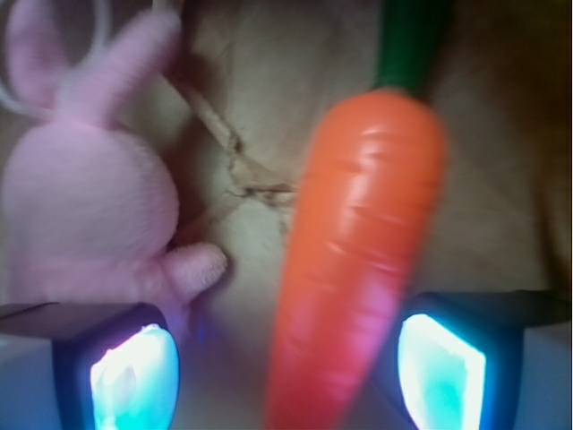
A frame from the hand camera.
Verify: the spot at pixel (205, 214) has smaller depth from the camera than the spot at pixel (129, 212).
No.
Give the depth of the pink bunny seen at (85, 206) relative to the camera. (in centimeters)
6.0
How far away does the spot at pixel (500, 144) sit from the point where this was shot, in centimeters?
7.5
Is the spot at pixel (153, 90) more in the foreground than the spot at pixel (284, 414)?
No.
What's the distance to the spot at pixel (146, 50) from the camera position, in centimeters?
6.8
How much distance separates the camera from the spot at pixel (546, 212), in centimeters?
7.1
